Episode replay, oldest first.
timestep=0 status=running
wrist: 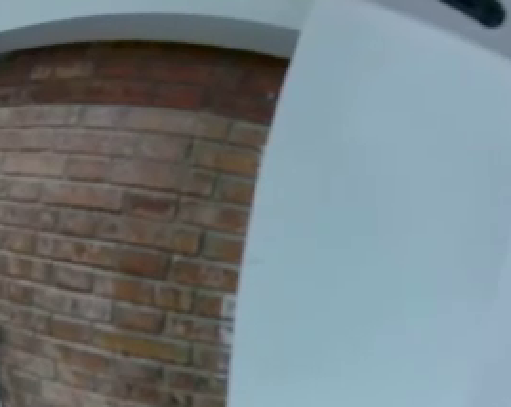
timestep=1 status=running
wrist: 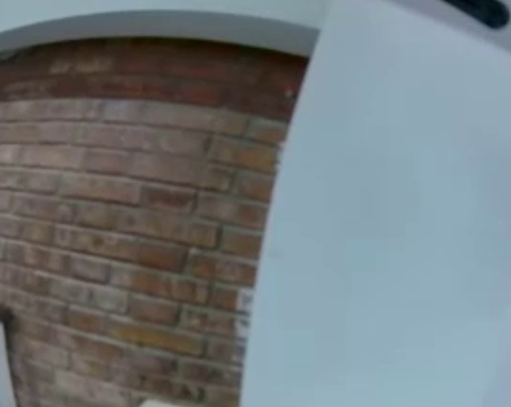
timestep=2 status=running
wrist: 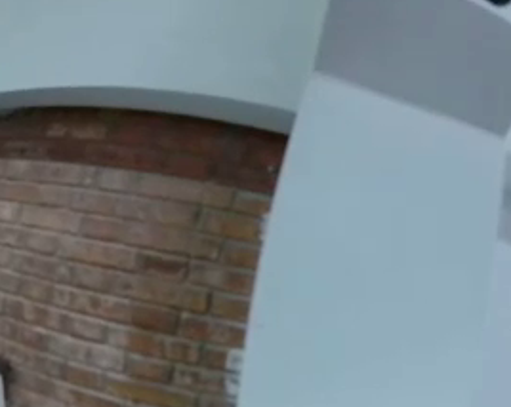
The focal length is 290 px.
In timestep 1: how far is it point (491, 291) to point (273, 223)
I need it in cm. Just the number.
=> 35.7
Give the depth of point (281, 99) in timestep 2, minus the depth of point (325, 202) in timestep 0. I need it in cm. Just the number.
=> 19.6
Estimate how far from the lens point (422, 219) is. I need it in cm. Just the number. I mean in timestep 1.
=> 36.8
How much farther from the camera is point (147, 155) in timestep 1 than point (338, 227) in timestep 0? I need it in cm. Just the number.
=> 28.6
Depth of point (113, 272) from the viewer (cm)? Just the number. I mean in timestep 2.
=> 69.0
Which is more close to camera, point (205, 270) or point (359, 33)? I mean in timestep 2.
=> point (359, 33)
